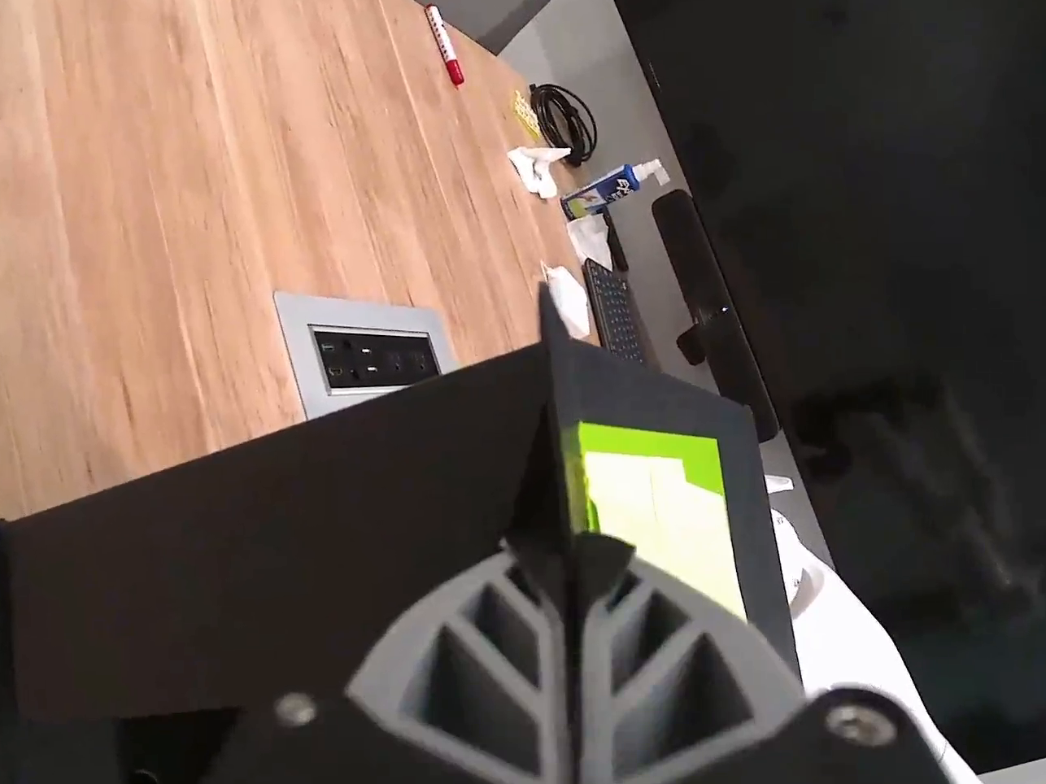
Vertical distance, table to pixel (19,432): 0 millimetres.
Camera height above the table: 432 millimetres.
